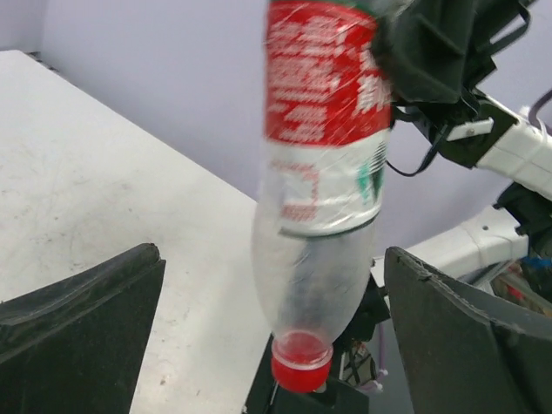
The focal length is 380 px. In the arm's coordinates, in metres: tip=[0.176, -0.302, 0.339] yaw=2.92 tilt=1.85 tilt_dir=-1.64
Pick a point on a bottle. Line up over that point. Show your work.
Bottle: pixel (320, 169)
Going straight down, the gripper lands: below the image
Error right in the image ≈ 0.002 m
Error up in the image ≈ 0.011 m
Image right, in the arm's axes = (cos(yaw), sin(yaw)) = (cos(2.92), sin(2.92)) = (-0.976, 0.220)
Image up, in the arm's axes = (-sin(yaw), cos(yaw)) = (-0.220, -0.976)
Move = error right × image right + error up × image up = 0.002 × (-0.976, 0.220) + 0.011 × (-0.220, -0.976) = (-0.004, -0.010) m
Goal = tip + move = (0.176, -0.302) + (-0.004, -0.010) = (0.172, -0.312) m
Length of the move = √((-0.004)² + (-0.010)²) = 0.011 m
Lined up before the move (within 0.02 m)? 0.011 < 0.02, so yes
